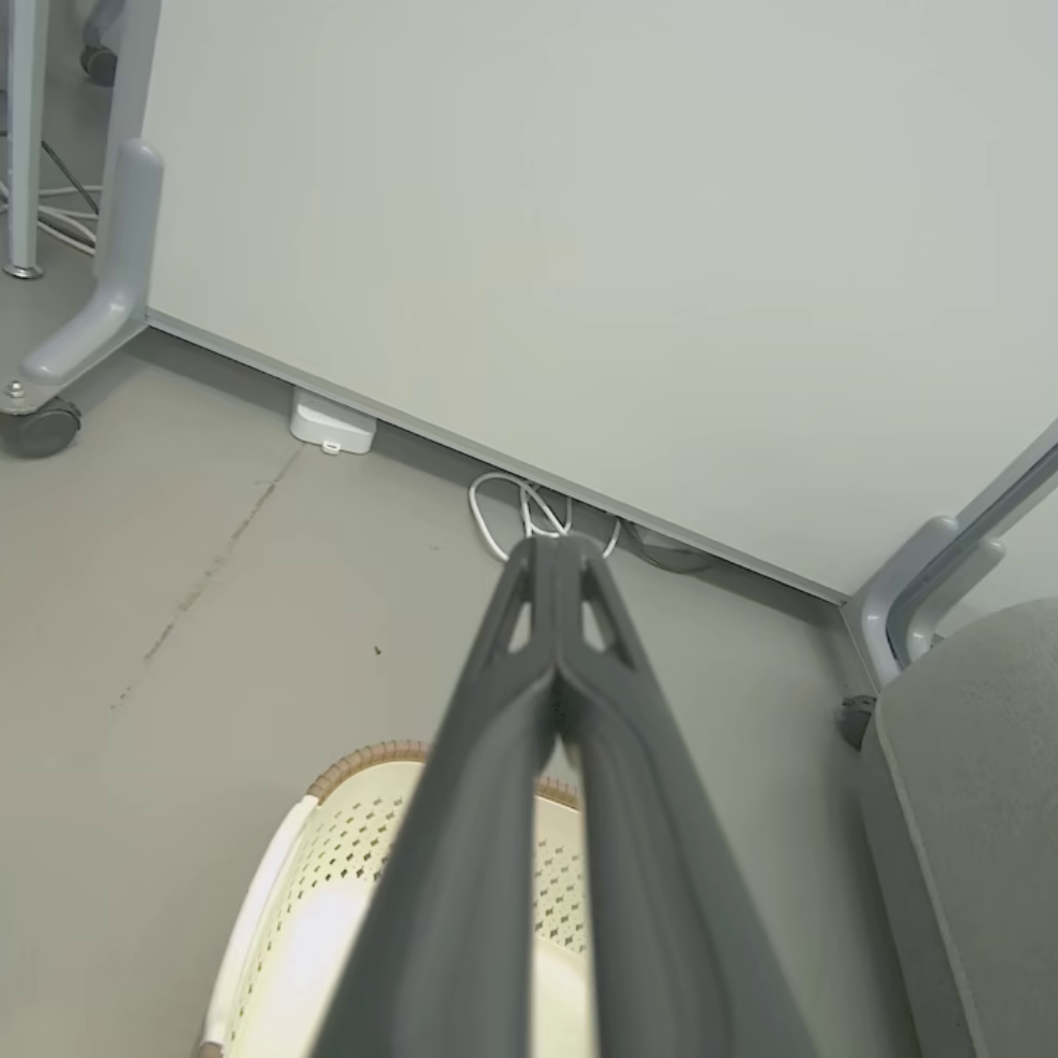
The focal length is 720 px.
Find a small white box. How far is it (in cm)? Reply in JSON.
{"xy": [325, 423], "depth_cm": 81.7}
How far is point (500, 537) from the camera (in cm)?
84.4
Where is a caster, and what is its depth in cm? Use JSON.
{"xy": [38, 431], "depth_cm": 62.7}
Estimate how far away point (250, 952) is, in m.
0.31
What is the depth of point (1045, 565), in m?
0.91
